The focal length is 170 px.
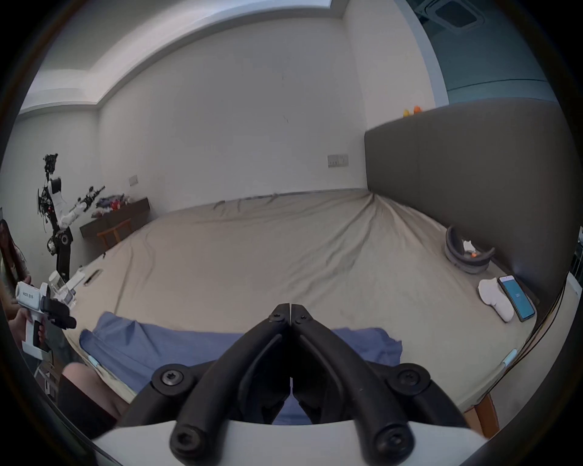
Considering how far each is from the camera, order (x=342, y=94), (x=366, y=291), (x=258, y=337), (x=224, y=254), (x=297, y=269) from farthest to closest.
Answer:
(x=342, y=94)
(x=224, y=254)
(x=297, y=269)
(x=366, y=291)
(x=258, y=337)

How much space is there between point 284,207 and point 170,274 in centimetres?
72.7

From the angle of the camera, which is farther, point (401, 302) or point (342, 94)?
point (342, 94)

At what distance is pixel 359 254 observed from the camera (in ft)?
1.54

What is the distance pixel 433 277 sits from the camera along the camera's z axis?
32.1cm

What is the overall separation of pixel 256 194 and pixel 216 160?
47.8 centimetres

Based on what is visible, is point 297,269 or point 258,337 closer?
point 258,337

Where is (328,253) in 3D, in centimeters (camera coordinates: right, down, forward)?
(10.9, 5.9, 50.5)

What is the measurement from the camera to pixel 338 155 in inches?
51.31

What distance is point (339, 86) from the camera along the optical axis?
1052 millimetres

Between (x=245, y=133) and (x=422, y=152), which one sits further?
(x=245, y=133)

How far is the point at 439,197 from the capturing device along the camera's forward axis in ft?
1.73

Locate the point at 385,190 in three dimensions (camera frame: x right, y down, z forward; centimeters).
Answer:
(63.3, -29.3, 103.0)

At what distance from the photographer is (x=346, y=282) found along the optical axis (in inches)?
14.76

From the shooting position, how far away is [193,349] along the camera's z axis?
0.22 metres

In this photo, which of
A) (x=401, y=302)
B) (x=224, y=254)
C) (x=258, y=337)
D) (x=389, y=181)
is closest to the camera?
(x=258, y=337)

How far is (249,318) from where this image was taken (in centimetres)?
30.9

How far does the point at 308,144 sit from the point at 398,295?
1301mm

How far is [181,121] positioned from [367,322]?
1897 millimetres

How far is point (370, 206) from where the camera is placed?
34.85 inches

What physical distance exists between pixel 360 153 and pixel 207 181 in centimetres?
137.1

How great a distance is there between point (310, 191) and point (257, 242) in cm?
88.9

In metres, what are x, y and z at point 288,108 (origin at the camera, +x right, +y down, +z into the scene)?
(-0.027, -1.012, 1.159)
